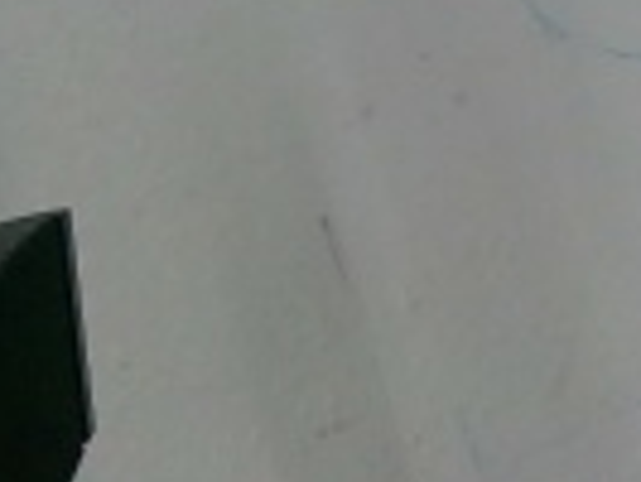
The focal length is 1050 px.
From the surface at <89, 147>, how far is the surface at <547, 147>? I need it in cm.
Looks like 10.3 cm.
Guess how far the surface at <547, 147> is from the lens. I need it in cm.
Roughly 23.9 cm from the viewpoint.
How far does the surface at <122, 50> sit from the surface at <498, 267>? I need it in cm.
Close to 9.6 cm.
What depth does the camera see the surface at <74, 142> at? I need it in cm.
Maybe 22.9 cm.
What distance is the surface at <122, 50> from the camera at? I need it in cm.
Looks like 23.2 cm.
